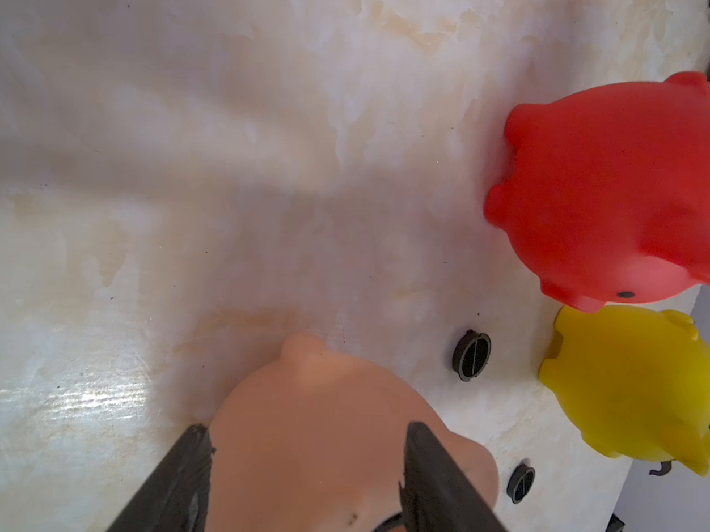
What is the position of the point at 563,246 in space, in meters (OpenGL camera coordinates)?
(0.108, 0.011, -0.219)

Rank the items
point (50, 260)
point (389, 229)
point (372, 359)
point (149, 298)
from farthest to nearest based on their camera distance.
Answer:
point (372, 359) > point (389, 229) > point (149, 298) > point (50, 260)

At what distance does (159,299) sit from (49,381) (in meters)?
0.045

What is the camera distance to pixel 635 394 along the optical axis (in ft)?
1.070

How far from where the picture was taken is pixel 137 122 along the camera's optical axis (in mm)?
120

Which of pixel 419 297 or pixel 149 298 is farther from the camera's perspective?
pixel 419 297

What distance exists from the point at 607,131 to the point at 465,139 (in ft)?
0.215

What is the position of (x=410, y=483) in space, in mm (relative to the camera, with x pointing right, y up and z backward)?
(12, -47, -96)

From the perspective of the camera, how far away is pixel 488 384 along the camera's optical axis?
0.335 metres

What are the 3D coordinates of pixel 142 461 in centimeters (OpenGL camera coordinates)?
(-9.2, -7.9, -16.1)

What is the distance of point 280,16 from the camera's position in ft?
0.459

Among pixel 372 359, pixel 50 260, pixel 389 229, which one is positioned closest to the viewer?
pixel 50 260

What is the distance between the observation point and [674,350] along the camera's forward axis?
325 mm

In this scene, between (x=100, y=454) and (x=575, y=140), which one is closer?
(x=100, y=454)

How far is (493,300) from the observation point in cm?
30.2

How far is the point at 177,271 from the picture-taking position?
0.145 meters

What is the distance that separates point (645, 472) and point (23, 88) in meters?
0.986

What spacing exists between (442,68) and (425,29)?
2.2cm

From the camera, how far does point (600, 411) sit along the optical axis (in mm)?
342

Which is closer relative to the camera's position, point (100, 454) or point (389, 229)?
point (100, 454)

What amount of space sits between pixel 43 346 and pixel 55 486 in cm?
5.7

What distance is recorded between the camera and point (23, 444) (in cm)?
12.8

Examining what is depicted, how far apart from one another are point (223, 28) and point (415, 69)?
100 mm
